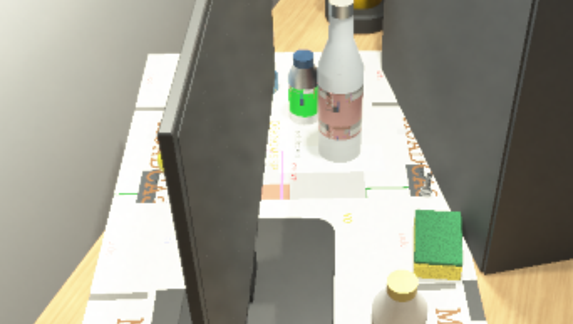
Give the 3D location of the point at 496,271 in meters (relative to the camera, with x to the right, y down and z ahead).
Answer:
(0.248, 0.129, 0.914)

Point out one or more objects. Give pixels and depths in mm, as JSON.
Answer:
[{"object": "bottle", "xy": [340, 86], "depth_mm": 994}, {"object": "monitor", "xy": [230, 173], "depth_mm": 621}]

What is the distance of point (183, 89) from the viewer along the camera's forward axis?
1.441 ft

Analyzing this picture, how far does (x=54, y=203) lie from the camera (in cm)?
135.6

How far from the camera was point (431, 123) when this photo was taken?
3.366 feet

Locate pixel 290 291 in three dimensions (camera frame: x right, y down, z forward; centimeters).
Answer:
(0.5, 14.7, 89.7)

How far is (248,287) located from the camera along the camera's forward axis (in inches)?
29.68

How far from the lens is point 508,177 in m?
0.81

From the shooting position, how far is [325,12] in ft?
4.45

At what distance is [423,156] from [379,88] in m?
0.17

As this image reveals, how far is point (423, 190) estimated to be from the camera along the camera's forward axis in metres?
1.01

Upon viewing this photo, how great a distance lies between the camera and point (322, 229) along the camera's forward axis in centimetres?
96.9

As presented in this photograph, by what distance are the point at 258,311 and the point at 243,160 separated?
23.8cm
